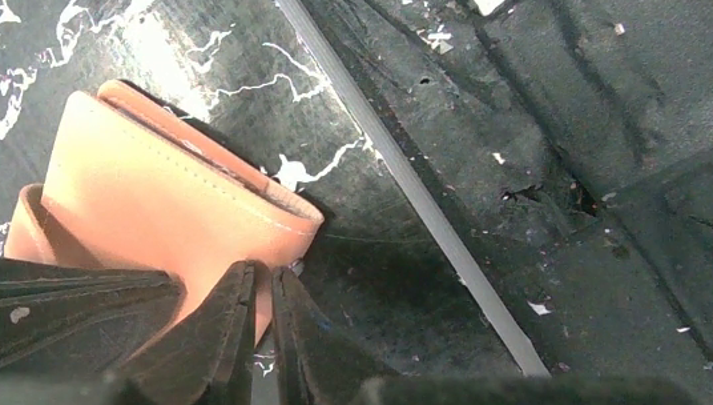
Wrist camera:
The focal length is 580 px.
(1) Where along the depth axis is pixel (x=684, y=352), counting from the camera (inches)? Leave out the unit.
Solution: 5.9
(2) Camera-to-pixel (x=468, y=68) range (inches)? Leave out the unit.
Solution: 5.7
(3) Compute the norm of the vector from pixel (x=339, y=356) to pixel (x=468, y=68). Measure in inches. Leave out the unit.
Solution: 3.4
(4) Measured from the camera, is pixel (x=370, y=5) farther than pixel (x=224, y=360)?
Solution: yes
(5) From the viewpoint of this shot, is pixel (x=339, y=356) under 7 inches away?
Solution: yes
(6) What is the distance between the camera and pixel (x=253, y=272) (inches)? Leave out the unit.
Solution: 5.5
